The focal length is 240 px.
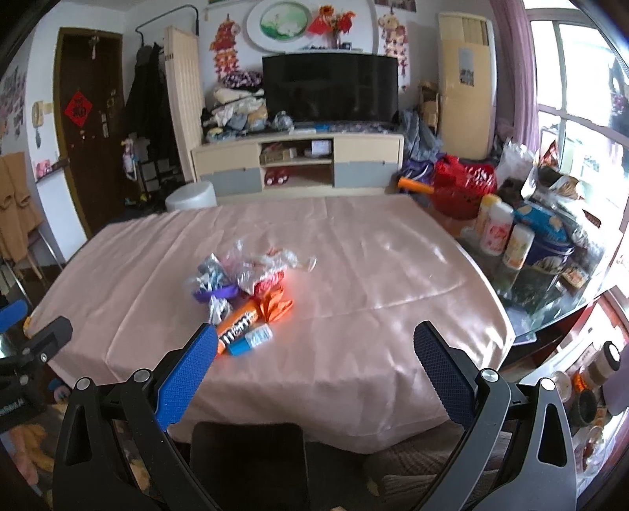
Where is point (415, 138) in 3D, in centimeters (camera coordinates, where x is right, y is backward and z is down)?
(73.2, -148.3, -86.6)

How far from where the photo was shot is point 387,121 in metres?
1.70

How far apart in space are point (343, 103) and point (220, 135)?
38.58 inches

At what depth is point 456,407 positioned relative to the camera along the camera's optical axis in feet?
0.20

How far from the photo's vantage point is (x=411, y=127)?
1510mm

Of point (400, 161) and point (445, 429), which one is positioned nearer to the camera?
point (445, 429)

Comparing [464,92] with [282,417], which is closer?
[282,417]

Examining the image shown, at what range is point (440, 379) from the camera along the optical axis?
7.8cm

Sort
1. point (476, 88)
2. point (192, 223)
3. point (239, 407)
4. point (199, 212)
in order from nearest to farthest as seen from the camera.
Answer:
point (239, 407) < point (192, 223) < point (199, 212) < point (476, 88)

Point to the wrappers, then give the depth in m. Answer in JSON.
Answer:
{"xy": [252, 271], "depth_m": 0.322}

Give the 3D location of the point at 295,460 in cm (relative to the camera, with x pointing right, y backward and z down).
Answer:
(-2.8, -27.0, 30.3)

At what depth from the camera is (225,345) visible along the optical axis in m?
0.27

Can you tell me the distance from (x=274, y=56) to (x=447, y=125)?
4.724ft

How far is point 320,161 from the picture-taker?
61.32 inches

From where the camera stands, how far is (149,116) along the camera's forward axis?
1.47 metres

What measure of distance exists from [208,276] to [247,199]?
1.46 metres

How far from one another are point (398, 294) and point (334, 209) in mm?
314

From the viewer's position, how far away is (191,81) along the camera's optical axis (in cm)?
127.0
